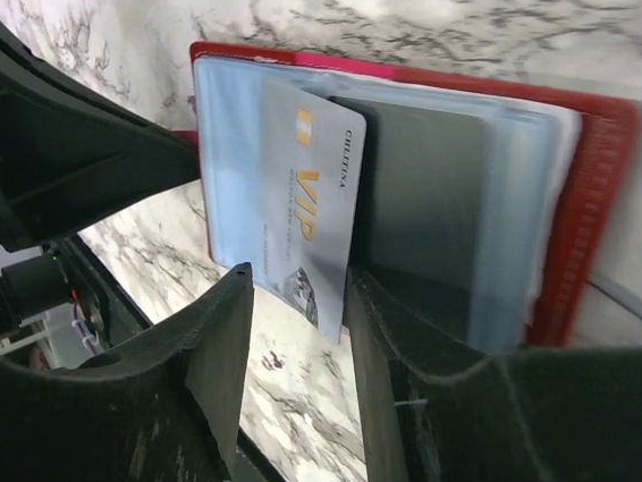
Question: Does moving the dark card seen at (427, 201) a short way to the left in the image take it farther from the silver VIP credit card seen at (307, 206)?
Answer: no

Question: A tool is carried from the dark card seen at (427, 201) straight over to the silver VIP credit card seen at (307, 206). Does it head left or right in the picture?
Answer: left

